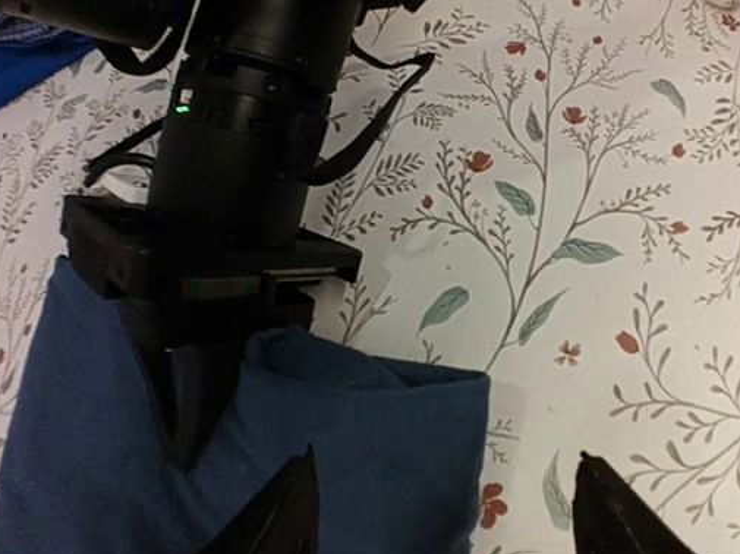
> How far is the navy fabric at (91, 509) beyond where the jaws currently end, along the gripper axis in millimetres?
29
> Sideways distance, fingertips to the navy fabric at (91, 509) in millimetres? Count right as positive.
-159
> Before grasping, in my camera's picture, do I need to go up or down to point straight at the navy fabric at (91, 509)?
down
